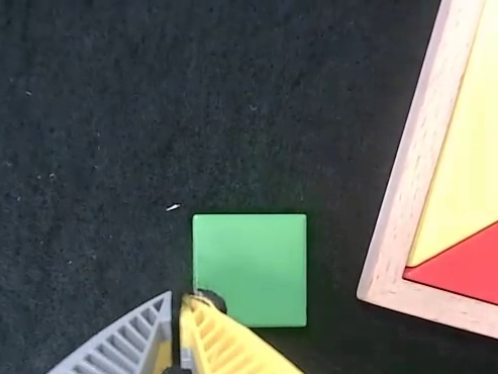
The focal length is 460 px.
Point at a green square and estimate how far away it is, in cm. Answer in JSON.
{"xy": [247, 255], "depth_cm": 14.1}
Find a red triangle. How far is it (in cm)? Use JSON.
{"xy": [488, 267], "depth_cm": 14.6}
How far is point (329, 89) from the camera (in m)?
0.15
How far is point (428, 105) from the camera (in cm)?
14.7
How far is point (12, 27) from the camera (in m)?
0.15
